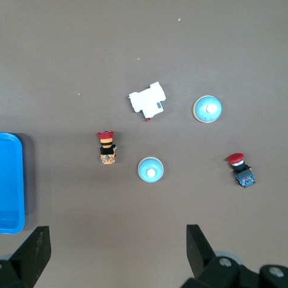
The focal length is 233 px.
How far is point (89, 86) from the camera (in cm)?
56.5
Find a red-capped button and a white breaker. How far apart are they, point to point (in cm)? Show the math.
Red-capped button: pixel (239, 169), depth: about 55.0 cm
White breaker: pixel (147, 100), depth: about 52.9 cm
Offset across the image: about 27.2 cm
Depth offset = 55.0 - 52.9 = 2.1 cm
Total distance = sqrt(offset across the image^2 + depth offset^2) = sqrt(27.2^2 + 2.1^2) = 27.3 cm
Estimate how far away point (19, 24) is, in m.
0.56
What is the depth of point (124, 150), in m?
0.58
